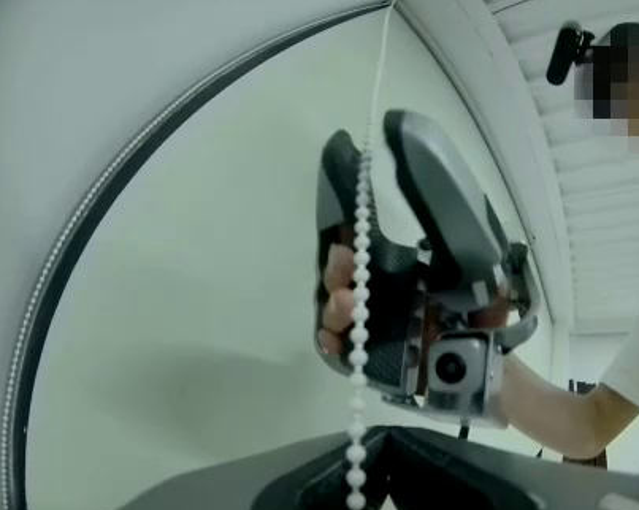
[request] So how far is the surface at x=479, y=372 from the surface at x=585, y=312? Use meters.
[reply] 3.930
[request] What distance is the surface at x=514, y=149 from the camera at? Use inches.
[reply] 38.7
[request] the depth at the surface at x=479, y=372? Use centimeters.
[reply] 9.4
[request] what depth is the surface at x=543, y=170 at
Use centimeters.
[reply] 104.3
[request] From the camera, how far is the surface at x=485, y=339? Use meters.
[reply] 0.099
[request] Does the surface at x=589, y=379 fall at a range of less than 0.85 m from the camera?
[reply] Nope
